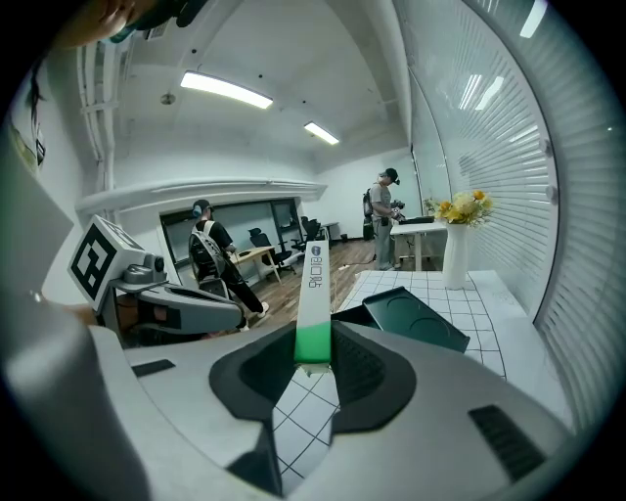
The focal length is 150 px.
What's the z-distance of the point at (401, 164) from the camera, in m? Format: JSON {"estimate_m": 3.34}
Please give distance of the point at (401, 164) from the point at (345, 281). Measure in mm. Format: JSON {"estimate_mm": 3505}
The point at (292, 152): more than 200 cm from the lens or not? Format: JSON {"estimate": true}
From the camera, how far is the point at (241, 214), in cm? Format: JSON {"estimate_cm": 314}
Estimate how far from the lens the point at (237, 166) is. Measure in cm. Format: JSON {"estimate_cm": 260}
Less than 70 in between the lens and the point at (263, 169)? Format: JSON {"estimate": false}
